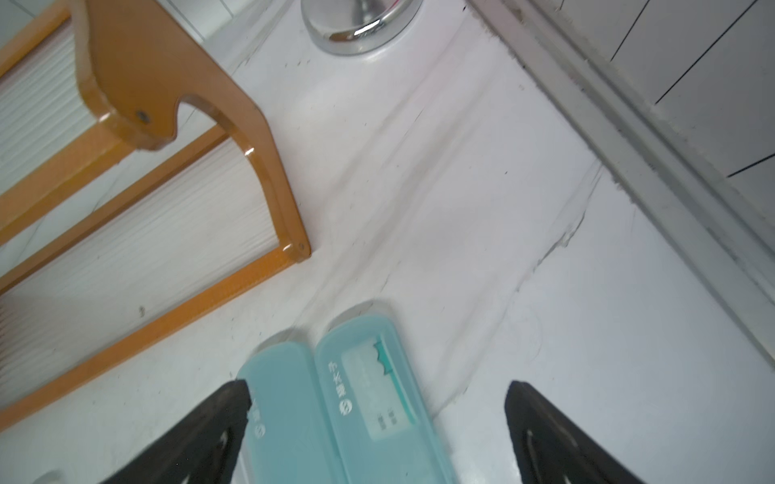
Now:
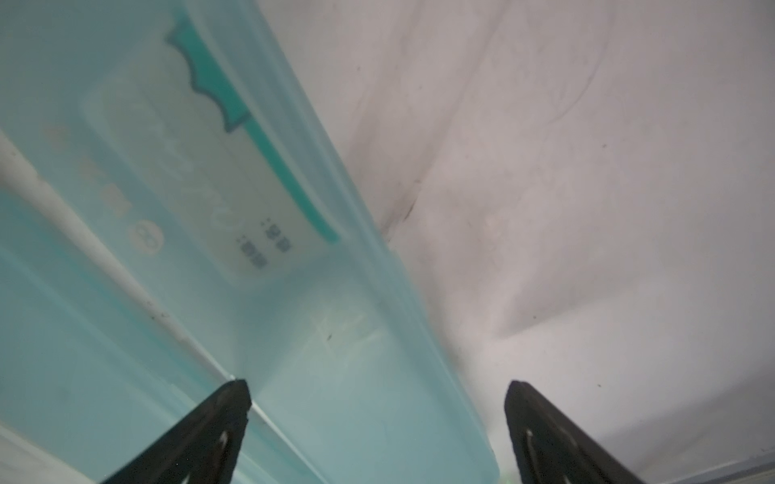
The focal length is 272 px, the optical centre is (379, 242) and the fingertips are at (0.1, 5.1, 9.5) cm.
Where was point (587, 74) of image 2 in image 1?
[537, 347]
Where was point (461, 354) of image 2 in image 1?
out of view
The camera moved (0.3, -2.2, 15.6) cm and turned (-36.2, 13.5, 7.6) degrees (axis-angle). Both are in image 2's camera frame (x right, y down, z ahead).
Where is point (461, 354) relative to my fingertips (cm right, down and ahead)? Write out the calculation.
In image 1: out of view, so can't triangulate
Estimated depth ≈ 11.3 cm
Right of the camera ≈ 3.4 cm
Down from the camera ≈ 4.4 cm
Offset = (right, down, depth) - fingertips = (3.4, 4.4, 11.3) - (0.1, 5.1, 9.5) = (3.3, -0.7, 1.8) cm
Would the fingertips close on that exact spot? no
